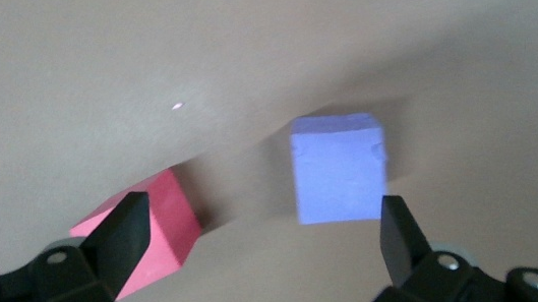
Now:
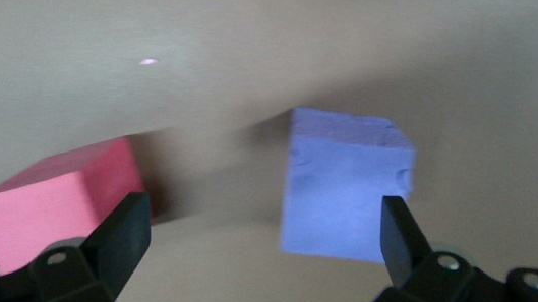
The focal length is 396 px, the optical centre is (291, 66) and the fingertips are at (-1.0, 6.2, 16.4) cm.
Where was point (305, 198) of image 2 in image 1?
[310, 180]
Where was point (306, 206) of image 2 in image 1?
[312, 186]
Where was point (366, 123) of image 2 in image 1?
[349, 119]
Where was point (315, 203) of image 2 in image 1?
[318, 182]
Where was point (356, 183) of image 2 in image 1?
[344, 161]
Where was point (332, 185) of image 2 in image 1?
[327, 166]
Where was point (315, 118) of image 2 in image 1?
[309, 122]
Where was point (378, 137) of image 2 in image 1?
[356, 125]
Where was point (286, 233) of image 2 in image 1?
[302, 209]
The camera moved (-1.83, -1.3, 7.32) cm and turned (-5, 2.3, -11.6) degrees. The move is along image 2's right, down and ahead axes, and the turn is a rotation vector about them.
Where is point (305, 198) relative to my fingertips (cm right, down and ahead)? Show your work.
Match in image 1: (310, 180)
Lens distortion: small
With the camera's turn undone = (310, 180) rotated by (5, -2.3, 11.6) degrees = (275, 143)
Parallax in y = 143 − 198 = -55 px
Pixels from centre = 143 − 66 = 77 px
Depth = (focal length × move down − pixels from centre × move ahead) ÷ parallax = (396 × (-1.3) − 77 × 7.32) ÷ (-55) = (-514.8 − 563.64) ÷ (-55) = -1078.44 ÷ (-55) = 19.6 cm
Right of the camera = (x − centre x) × depth ÷ focal length = (305 − 291) × 19.6 ÷ 396 = 0.7 cm
Down from the camera = (y − centre y) × depth ÷ focal length = (198 − 66) × 19.6 ÷ 396 = 6.5 cm
Offset = (right, down, depth) − fingertips = (0.7, 6.5, 19.6) − (-1.0, 6.2, 16.4) = (1.7, 0.3, 3.2) cm
Would closing now pinch that exact spot? no
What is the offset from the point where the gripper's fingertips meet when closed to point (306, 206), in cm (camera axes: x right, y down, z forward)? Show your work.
Match in image 1: (312, 186)
Lens distortion: small
With the camera's turn undone = (312, 186) rotated by (5, -2.3, 11.6) degrees = (275, 149)
Parallax in y = 149 − 206 = -57 px
Pixels from centre = 149 − 66 = 83 px
Depth = (focal length × move down − pixels from centre × move ahead) ÷ parallax = (396 × (-1.3) − 83 × 7.32) ÷ (-57) = (-514.8 − 607.56) ÷ (-57) = -1122.36 ÷ (-57) = 19.7 cm
Right of the camera = (x − centre x) × depth ÷ focal length = (306 − 291) × 19.7 ÷ 396 = 0.7 cm
Down from the camera = (y − centre y) × depth ÷ focal length = (206 − 66) × 19.7 ÷ 396 = 7.0 cm
Offset = (right, down, depth) − fingertips = (0.7, 7.0, 19.7) − (-1.0, 6.2, 16.4) = (1.7, 0.8, 3.3) cm
Would closing now pinch that exact spot? no
